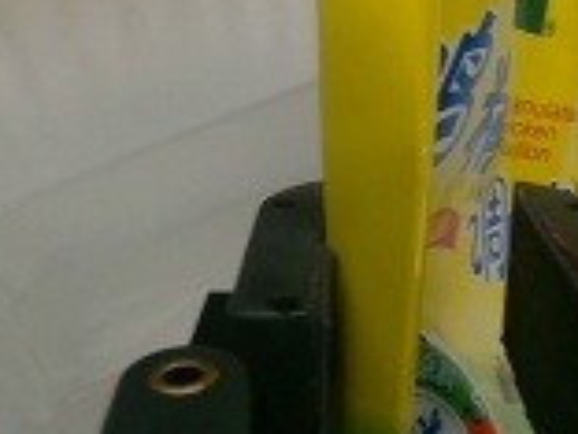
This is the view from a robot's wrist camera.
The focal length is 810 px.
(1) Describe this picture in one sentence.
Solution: A close-up shows a yellow package with blue characters and red lettering between the dark jaws of a gripper, with a pale, blurry surface to the left.
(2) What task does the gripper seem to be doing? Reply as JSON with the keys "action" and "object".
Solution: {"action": "gripping", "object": "yellow package"}
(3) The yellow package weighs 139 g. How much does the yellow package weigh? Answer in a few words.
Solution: 139 g
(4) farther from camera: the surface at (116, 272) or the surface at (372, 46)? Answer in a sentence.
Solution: Out of the surface at (116, 272) and the surface at (372, 46), the one further from the camera is the surface at (116, 272).
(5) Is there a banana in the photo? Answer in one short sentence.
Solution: No, there is no banana in view.
